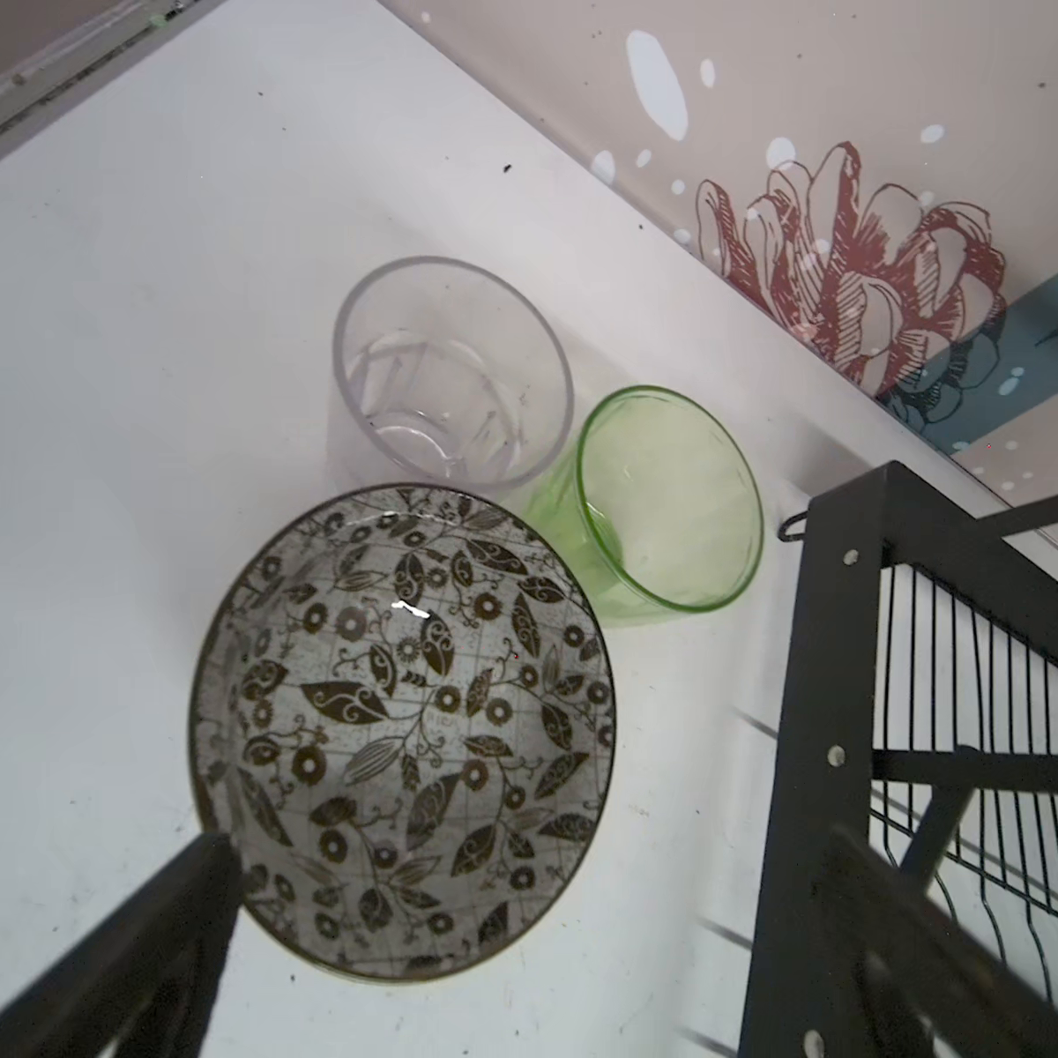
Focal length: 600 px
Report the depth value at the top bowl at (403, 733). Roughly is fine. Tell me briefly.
From where the picture was taken, the top bowl at (403, 733) is about 20 centimetres away.
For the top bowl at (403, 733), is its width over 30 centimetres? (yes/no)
no
